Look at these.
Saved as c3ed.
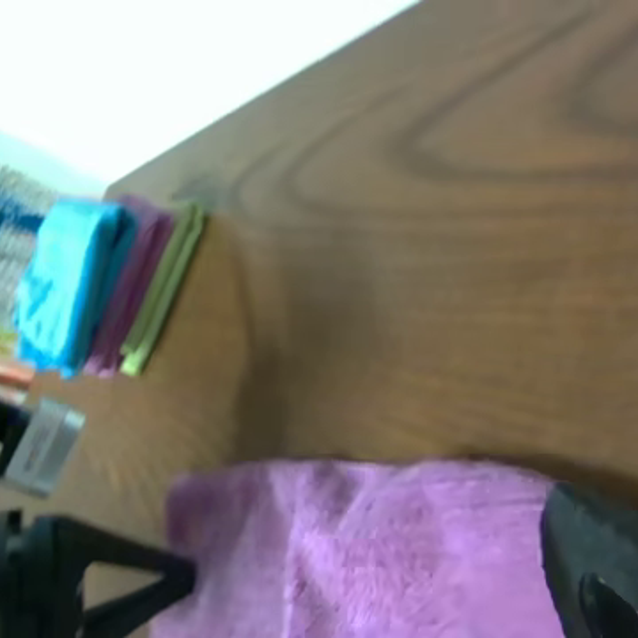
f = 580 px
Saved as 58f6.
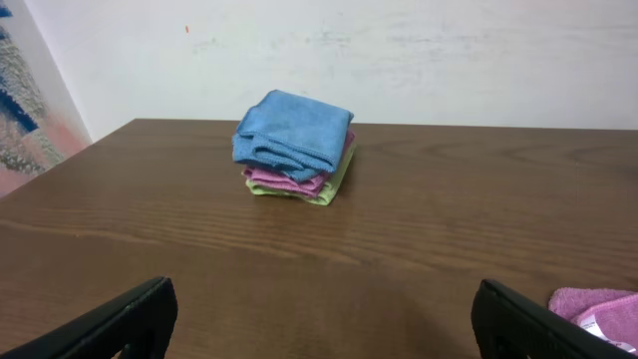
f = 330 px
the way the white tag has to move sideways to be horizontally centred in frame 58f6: left.
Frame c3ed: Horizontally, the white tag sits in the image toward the left.
